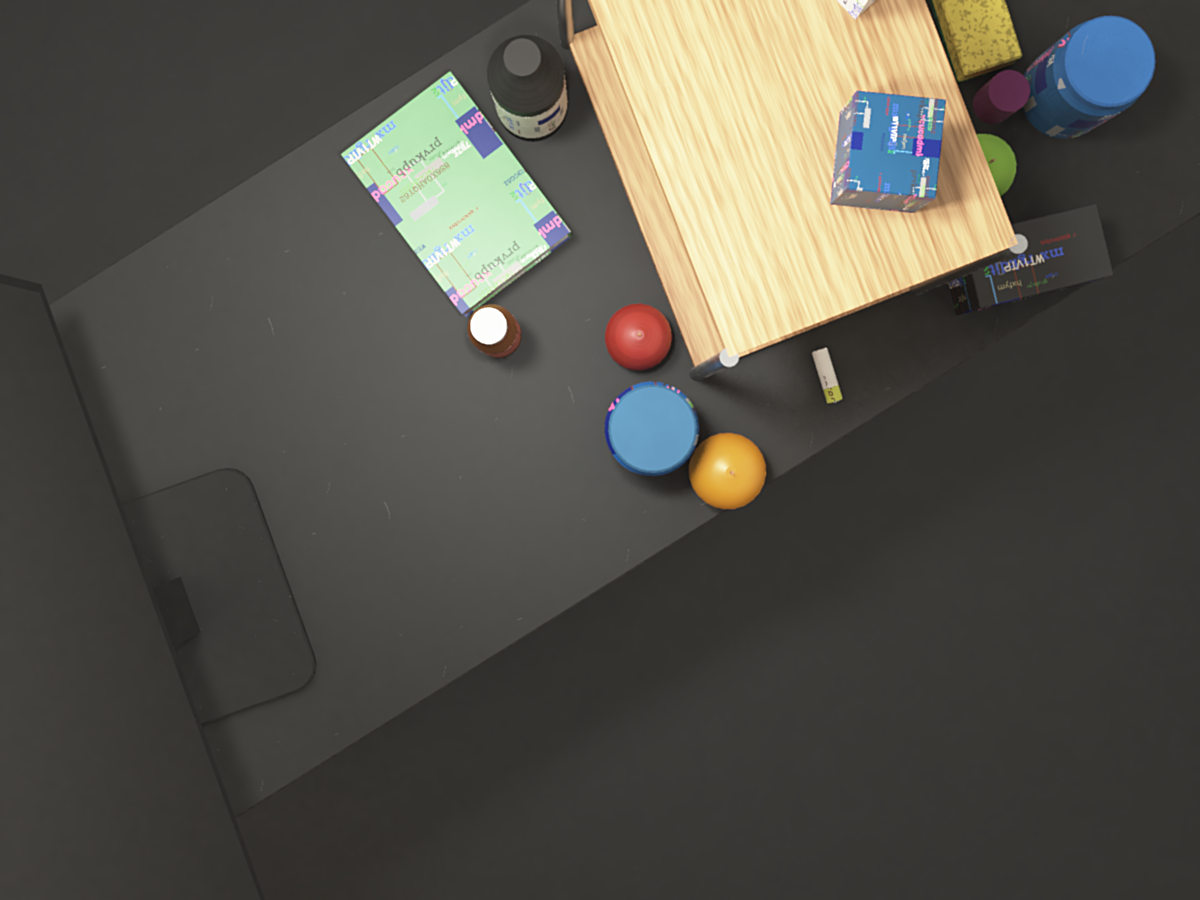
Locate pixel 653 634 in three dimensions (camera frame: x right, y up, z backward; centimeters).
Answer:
(8.0, -27.7, -181.1)

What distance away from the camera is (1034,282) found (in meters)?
1.06

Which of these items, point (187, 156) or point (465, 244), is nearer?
point (465, 244)

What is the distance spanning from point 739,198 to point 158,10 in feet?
4.26

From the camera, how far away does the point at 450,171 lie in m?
1.09

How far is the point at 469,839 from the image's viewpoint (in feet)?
5.96

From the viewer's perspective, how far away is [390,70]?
5.882 ft

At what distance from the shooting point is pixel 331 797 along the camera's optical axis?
1.82 meters

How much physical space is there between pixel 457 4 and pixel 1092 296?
3.411 feet

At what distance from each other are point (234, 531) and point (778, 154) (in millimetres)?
611

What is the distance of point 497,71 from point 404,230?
0.17m

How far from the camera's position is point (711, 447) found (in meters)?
1.08

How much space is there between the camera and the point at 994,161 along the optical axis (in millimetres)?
1069

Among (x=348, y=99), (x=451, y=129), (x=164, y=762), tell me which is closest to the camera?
(x=164, y=762)

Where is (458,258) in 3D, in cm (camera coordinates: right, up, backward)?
(-12.8, 17.3, -109.4)

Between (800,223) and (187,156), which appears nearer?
(800,223)

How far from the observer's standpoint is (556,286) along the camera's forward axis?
1.13 m
